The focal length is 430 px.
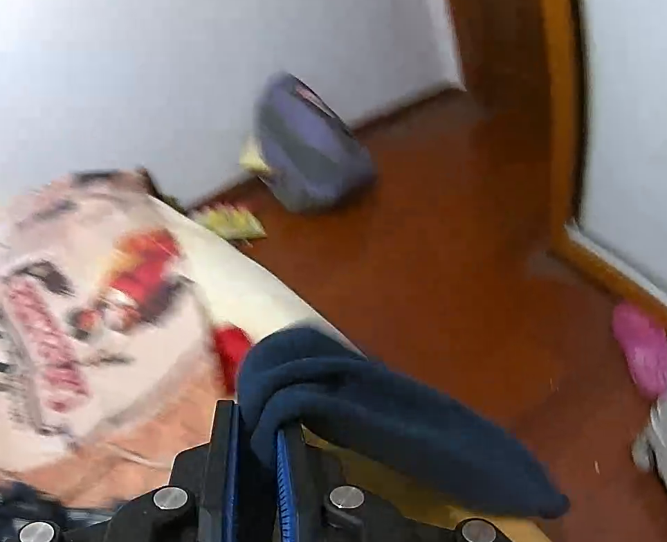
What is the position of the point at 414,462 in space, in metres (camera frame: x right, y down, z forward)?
(0.029, 0.062, 0.129)

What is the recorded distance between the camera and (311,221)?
4.583 ft

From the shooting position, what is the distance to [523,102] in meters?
1.60

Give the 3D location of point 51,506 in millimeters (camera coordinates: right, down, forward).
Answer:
(-197, 170, 221)

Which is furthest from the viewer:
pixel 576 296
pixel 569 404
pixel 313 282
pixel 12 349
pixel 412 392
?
pixel 313 282

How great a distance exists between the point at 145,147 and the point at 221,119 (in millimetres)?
293

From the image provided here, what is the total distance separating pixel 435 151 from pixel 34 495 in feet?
5.27

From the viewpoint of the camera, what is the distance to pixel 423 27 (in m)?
1.70

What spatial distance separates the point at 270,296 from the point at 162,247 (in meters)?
0.17

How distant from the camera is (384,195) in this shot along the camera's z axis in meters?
1.42

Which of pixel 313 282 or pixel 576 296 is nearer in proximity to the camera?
pixel 576 296

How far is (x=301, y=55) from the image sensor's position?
148.0 centimetres

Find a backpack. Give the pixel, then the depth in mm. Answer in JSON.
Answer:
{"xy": [311, 150], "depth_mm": 1361}

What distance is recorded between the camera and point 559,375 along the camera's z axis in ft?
2.60

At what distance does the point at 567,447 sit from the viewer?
675 mm

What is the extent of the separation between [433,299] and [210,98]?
1.01m

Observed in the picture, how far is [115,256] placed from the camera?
1.658ft

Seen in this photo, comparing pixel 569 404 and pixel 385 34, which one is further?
pixel 385 34
